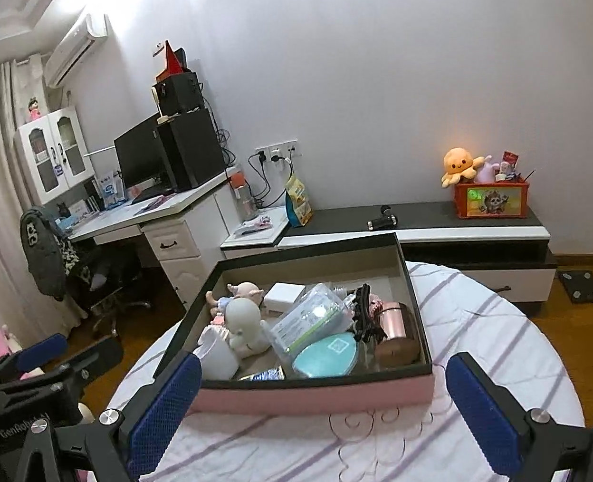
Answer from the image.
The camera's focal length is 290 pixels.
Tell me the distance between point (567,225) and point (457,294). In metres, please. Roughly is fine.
1.4
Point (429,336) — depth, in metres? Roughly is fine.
0.3
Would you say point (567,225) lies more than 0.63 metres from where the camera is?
Yep.
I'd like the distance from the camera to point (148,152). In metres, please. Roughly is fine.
1.6
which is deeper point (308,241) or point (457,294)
point (308,241)
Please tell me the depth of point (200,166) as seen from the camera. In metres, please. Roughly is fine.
1.4
